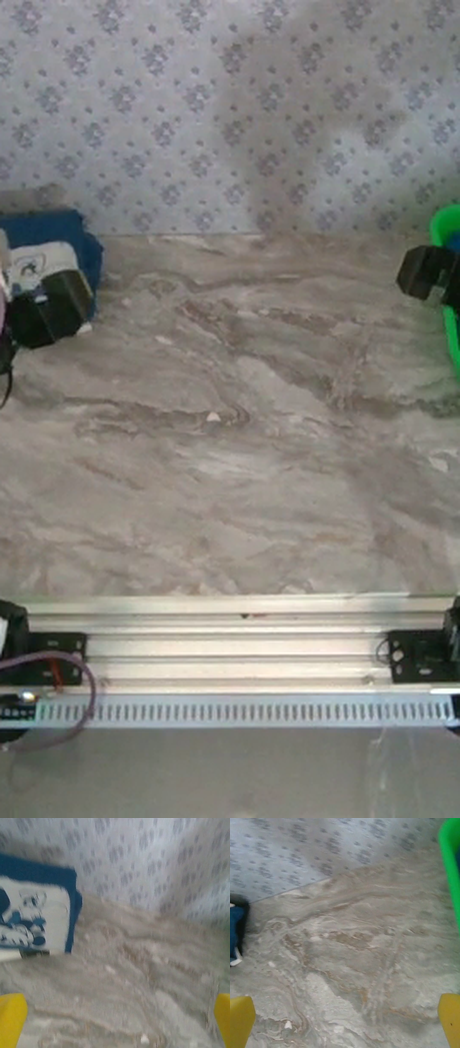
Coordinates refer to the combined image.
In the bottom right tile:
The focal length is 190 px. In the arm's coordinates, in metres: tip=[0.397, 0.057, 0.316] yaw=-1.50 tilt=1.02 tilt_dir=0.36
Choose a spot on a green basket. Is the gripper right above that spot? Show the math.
Green basket: pixel (454, 899)
Where the gripper would land: (417, 1027)
Gap right in the picture ≈ 0.100 m
Gap up in the picture ≈ 0.169 m
Picture right, in the arm's axes = (cos(yaw), sin(yaw)) = (cos(-1.50), sin(-1.50)) = (0.071, -0.997)
Picture up, in the arm's axes = (-sin(yaw), cos(yaw)) = (0.997, 0.071)
Move = gap right × picture right + gap up × picture up = 0.100 × (0.071, -0.997) + 0.169 × (0.997, 0.071) = (0.176, -0.088) m
Target = tip + move = (0.397, 0.057) + (0.176, -0.088) = (0.573, -0.031) m
Length of the move = √(0.176² + (-0.088)²) = 0.197 m
Lined up (within 0.02 m)? 0.197 ≥ 0.02, so no
